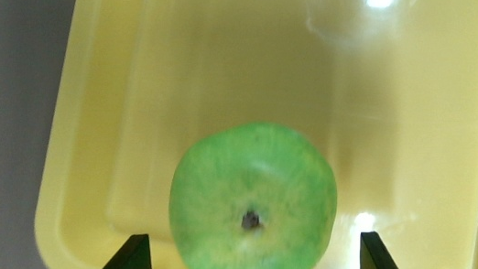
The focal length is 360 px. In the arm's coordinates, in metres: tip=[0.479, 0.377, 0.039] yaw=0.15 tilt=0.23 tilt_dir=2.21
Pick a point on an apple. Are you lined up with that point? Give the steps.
Apple: pixel (253, 202)
Going straight down, the gripper lands at: (255, 239)
Gap right in the image ≈ 0.004 m
Gap up in the image ≈ 0.023 m
Image right, in the arm's axes = (cos(yaw), sin(yaw)) = (cos(0.15), sin(0.15)) = (0.989, 0.149)
Image up, in the arm's axes = (-sin(yaw), cos(yaw)) = (-0.149, 0.989)
Move = gap right * image right + gap up * image up = 0.004 * (0.989, 0.149) + 0.023 * (-0.149, 0.989) = (0.001, 0.023) m
Goal = tip + move = (0.479, 0.377) + (0.001, 0.023) = (0.480, 0.400) m
Length of the move = sqrt(0.001^2 + 0.023^2) = 0.023 m
Lined up (within 0.02 m)? 0.023 >= 0.02, so no
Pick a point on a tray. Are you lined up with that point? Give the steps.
Tray: pixel (385, 22)
Going straight down, the gripper lands at: (255, 239)
Gap right in the image ≈ 0.071 m
Gap up in the image ≈ 0.114 m
Image right, in the arm's axes = (cos(yaw), sin(yaw)) = (cos(0.15), sin(0.15)) = (0.989, 0.149)
Image up, in the arm's axes = (-sin(yaw), cos(yaw)) = (-0.149, 0.989)
Move = gap right * image right + gap up * image up = 0.071 * (0.989, 0.149) + 0.114 * (-0.149, 0.989) = (0.053, 0.123) m
Goal = tip + move = (0.479, 0.377) + (0.053, 0.123) = (0.532, 0.500) m
Length of the move = sqrt(0.053^2 + 0.123^2) = 0.134 m
Lined up (within 0.02 m)? 0.134 >= 0.02, so no
